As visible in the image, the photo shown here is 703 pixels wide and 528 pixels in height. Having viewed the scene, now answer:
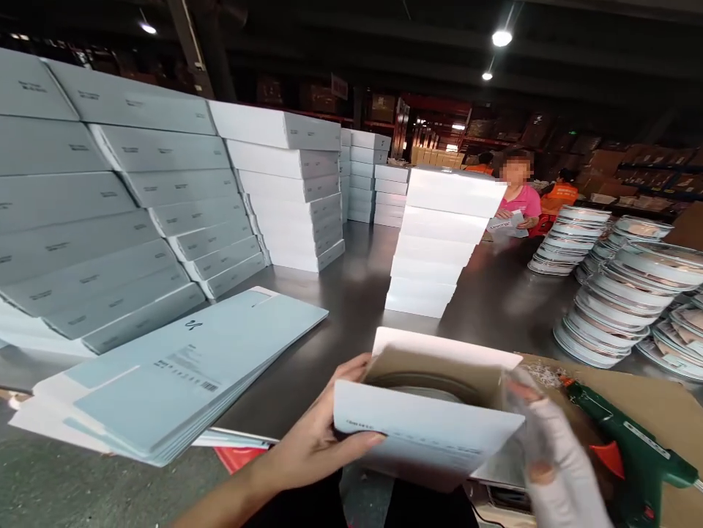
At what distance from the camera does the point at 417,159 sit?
354.1cm

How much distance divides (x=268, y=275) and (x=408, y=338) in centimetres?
63.7

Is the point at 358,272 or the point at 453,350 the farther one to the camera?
the point at 358,272

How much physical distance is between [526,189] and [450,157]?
2.791m

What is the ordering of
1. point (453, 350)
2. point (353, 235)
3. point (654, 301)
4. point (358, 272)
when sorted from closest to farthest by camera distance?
point (453, 350) < point (654, 301) < point (353, 235) < point (358, 272)

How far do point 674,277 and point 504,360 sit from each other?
366 millimetres

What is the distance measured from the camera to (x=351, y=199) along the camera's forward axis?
3.557ft

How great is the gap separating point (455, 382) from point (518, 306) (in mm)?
812

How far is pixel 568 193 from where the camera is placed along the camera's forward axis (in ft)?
7.870

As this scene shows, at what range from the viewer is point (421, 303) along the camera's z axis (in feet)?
1.637

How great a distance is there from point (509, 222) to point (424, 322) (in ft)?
3.227

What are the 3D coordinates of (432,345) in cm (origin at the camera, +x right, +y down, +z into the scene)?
(7.4, 10.2, 20.4)

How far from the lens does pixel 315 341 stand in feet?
2.796

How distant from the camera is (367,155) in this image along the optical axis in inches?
36.84

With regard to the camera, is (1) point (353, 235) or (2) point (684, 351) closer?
(2) point (684, 351)

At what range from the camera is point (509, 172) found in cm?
106.8

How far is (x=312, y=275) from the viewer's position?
761 mm

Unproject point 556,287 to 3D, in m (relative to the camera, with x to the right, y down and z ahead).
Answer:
(0.810, 0.130, 0.754)

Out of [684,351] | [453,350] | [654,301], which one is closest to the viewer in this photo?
[453,350]

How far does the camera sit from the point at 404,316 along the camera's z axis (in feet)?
1.781

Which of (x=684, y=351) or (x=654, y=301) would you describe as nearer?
(x=654, y=301)

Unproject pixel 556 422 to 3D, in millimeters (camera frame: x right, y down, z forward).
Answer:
(148, 158, 136)

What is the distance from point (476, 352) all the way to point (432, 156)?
410.2cm
